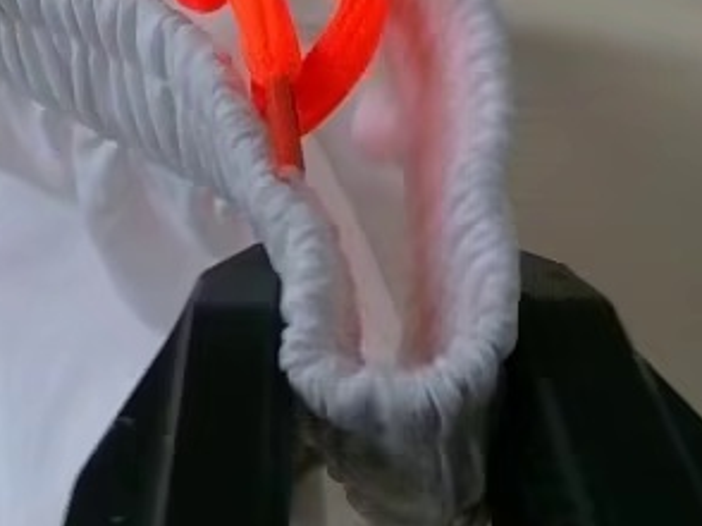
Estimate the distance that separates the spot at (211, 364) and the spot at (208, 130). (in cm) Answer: 2.5
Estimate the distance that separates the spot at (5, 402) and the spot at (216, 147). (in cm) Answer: 15.5
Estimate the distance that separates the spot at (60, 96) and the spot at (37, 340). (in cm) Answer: 13.2
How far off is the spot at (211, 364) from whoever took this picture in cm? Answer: 6.5
